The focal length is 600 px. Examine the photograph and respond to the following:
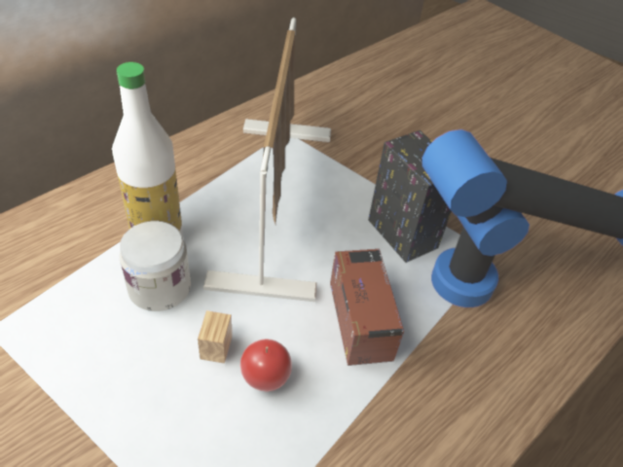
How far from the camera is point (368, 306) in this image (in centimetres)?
77.5

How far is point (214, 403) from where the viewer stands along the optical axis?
0.748m

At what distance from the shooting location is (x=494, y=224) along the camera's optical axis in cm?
75.3

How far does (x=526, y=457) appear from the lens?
146.1cm

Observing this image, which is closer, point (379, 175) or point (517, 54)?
point (379, 175)

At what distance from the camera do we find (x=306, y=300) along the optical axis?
0.861 m

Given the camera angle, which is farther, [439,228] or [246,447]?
[439,228]

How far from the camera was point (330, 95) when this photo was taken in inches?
47.85

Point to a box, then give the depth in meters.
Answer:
(365, 307), 0.773 meters

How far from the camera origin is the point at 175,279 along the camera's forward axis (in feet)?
2.618

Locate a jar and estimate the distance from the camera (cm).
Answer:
(155, 266), 76.4 cm

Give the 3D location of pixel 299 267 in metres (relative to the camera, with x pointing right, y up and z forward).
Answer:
(-0.018, -0.051, 0.907)

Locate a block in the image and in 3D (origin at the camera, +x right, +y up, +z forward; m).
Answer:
[215, 337], at (-0.120, -0.130, 0.754)

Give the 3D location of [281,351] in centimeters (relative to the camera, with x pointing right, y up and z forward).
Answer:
(-3.7, -14.6, 74.2)

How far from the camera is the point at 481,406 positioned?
77.4cm

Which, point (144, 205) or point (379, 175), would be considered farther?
point (379, 175)

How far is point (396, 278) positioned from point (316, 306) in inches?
5.28

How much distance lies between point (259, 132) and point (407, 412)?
58.0cm

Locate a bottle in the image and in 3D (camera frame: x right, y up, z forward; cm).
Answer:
[144, 157], at (-20.9, 9.5, 75.3)

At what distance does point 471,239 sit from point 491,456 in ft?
0.897

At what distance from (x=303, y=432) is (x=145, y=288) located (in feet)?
0.898
